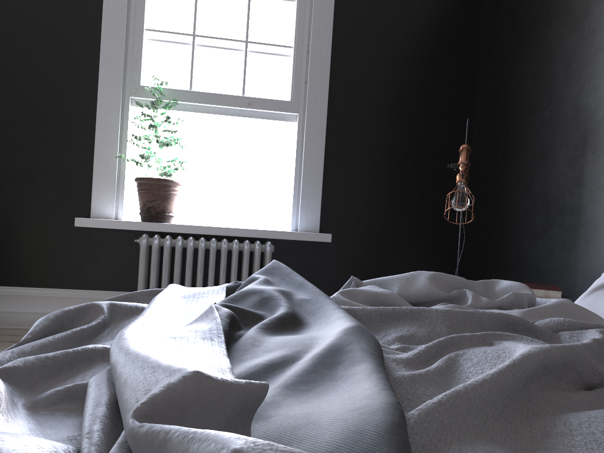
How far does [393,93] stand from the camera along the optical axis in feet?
15.2

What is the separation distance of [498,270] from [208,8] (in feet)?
10.4

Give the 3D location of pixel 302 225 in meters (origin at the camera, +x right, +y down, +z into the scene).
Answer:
(0.00, -0.10, 4.39)

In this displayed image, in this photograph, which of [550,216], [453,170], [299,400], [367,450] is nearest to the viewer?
[367,450]

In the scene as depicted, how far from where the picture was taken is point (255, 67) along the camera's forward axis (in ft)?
14.3

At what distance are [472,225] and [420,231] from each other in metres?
0.46

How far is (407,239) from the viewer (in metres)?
4.69

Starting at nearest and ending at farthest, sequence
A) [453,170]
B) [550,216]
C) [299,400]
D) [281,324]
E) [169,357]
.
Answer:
[299,400], [169,357], [281,324], [550,216], [453,170]

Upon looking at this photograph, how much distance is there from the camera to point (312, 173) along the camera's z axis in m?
4.39

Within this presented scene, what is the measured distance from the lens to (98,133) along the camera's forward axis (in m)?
4.11

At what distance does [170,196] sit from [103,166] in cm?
59

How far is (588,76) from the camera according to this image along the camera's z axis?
3296 mm

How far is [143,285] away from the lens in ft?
13.0

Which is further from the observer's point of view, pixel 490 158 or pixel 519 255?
pixel 490 158

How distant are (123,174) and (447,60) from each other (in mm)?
2996

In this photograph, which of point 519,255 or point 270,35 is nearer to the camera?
point 519,255

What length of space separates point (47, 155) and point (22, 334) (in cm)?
141

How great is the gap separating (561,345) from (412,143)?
3.81 m

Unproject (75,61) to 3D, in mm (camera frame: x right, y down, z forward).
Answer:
(-1818, -1414, 4203)

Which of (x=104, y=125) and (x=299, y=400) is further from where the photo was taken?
(x=104, y=125)

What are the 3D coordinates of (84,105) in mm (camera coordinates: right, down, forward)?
(-1755, -1063, 4223)

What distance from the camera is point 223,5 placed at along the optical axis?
4294 millimetres

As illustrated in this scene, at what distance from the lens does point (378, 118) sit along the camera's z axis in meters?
4.62
